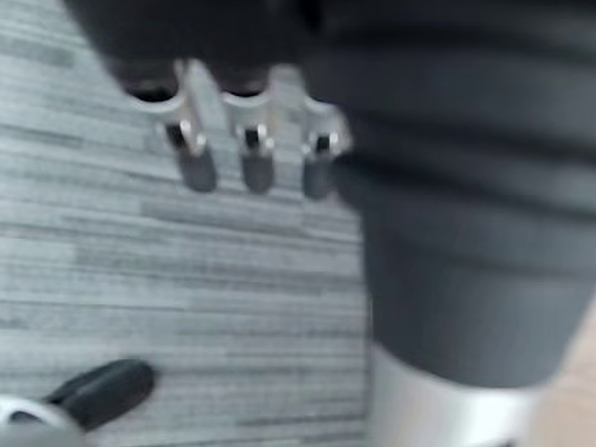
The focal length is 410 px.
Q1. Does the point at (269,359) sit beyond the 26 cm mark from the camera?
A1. Yes.

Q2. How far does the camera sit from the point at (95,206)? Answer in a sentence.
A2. The camera is 59.2 cm from the point at (95,206).

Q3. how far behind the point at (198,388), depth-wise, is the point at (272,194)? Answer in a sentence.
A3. It's 12.1 cm farther away.

